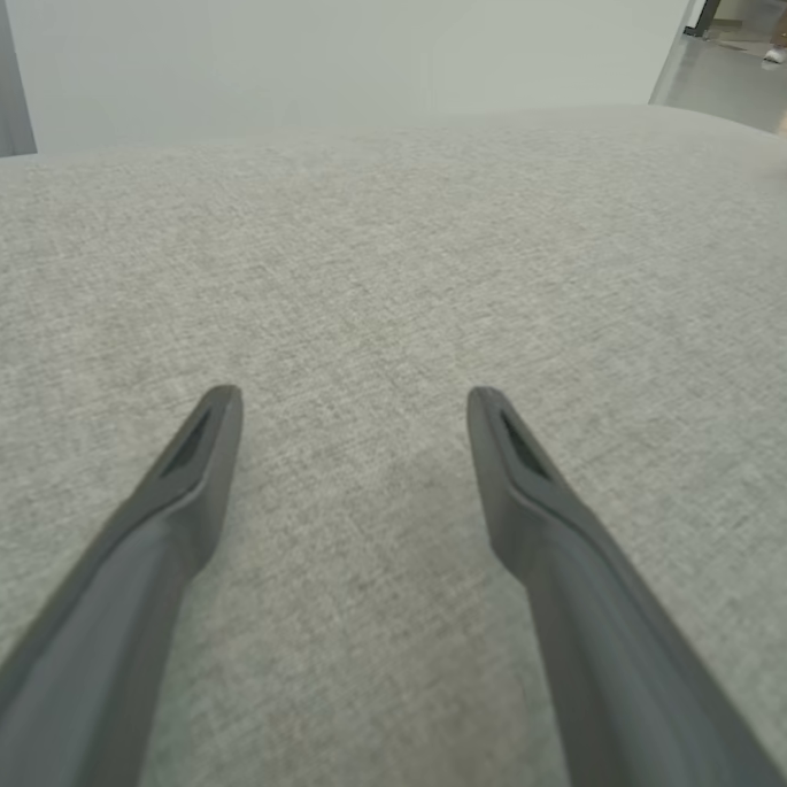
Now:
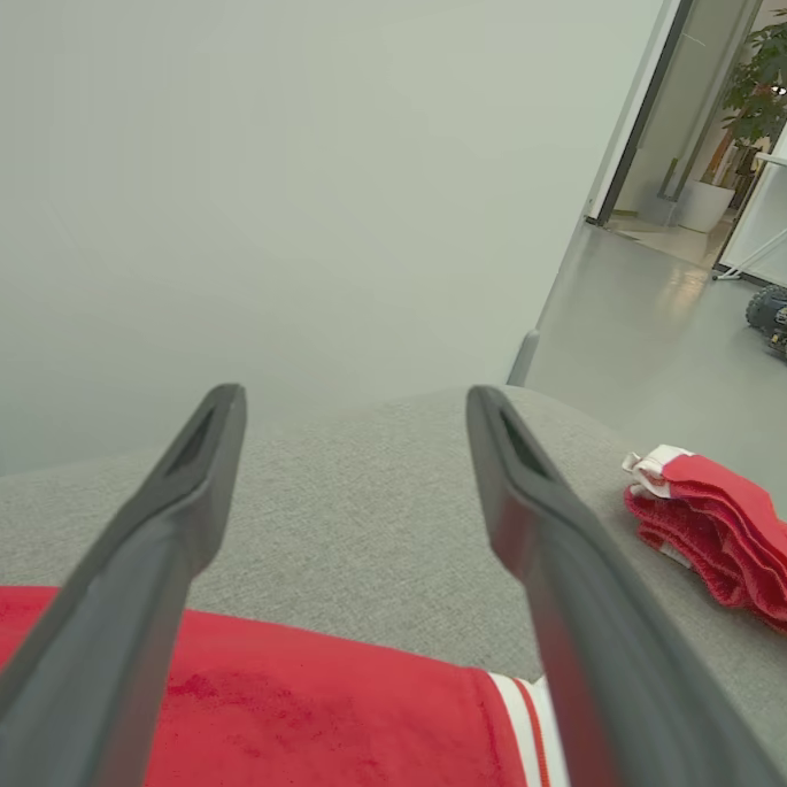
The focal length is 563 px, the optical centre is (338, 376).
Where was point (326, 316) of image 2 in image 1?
[416, 72]
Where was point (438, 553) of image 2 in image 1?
[624, 176]
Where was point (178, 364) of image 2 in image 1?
[258, 128]
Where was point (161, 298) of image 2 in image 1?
[234, 38]
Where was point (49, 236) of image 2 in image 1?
out of view
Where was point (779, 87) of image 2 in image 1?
out of view
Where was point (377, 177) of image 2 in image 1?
out of view
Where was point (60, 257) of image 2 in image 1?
out of view
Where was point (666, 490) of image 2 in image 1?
out of view
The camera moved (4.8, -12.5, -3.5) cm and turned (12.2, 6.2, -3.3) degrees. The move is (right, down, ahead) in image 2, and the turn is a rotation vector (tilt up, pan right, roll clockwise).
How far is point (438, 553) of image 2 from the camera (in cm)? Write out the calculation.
Same point in image 1: (624, 176)
Lens distortion: small
With the camera's turn undone = (624, 176) rotated by (-12.2, -6.2, 3.3) degrees = (547, 323)
Shift in y = 323 - 553 = -230 px
Pixels from centre = 323 - 376 = -53 px
Depth = (focal length · move down - pixels from centre · move ahead) / shift = (563 · (-12.5) - (-53) · (-3.5)) / (-230) = (-7037.5 - 185.5) / (-230) = -7223 / (-230) = 31.4 cm
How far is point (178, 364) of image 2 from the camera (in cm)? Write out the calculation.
Same point in image 1: (258, 128)
Lens distortion: small
With the camera's turn undone = (258, 128) rotated by (-12.2, -6.2, 3.3) degrees = (213, 252)
Shift in y = 252 - 364 = -112 px
Pixels from centre = 252 - 376 = -124 px
Depth = (focal length · move down - pixels from centre · move ahead) / shift = (563 · (-12.5) - (-124) · (-3.5)) / (-112) = (-7037.5 - 434) / (-112) = -7471.5 / (-112) = 66.7 cm
